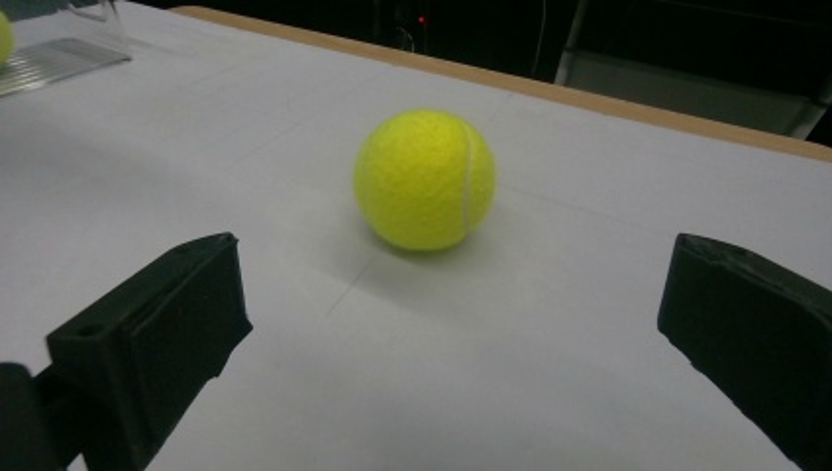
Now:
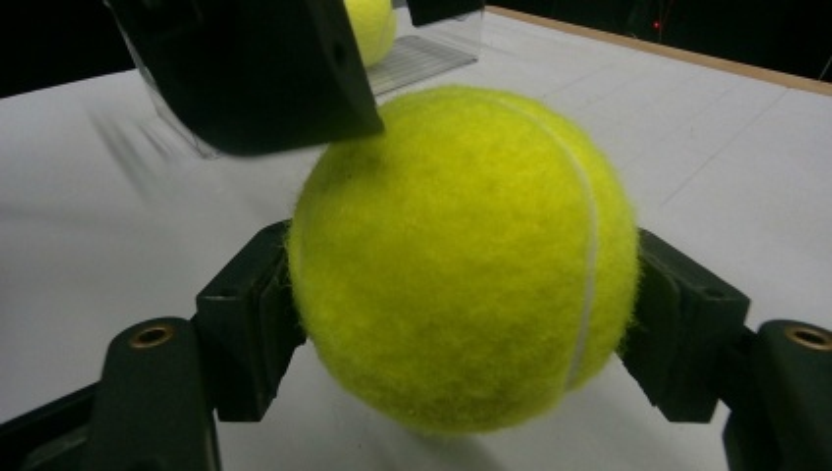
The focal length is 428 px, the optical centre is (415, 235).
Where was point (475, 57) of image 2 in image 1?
[129, 57]
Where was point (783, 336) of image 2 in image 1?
on the gripper
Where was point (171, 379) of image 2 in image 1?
on the gripper
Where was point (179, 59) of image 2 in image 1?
moved
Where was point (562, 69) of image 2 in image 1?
[214, 63]
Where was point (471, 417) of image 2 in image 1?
moved
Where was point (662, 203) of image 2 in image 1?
[232, 166]
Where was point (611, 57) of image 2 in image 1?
[268, 50]
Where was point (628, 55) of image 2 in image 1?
[285, 47]
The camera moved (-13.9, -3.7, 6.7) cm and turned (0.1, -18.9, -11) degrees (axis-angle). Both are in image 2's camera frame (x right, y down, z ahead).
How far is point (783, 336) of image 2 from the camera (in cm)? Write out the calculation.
Match in image 1: it moves with the camera, so can't triangulate
Estimated depth ≈ 5.9 cm
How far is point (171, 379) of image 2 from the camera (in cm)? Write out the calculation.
Match in image 1: it moves with the camera, so can't triangulate
Estimated depth ≈ 5.3 cm
